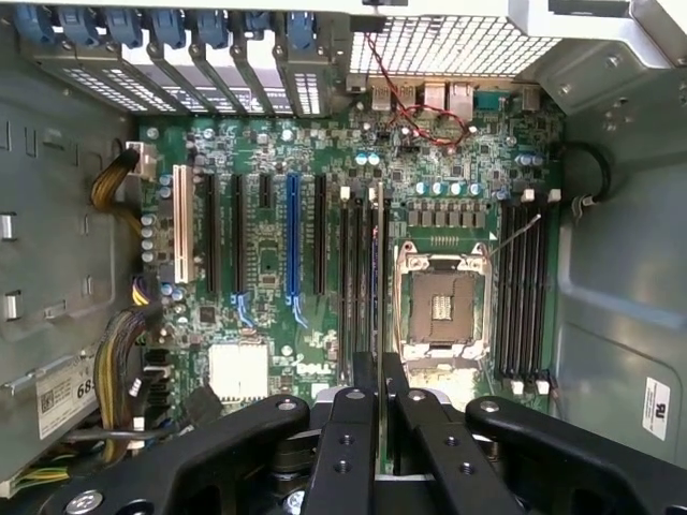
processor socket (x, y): (437, 306)
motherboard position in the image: (267, 333)
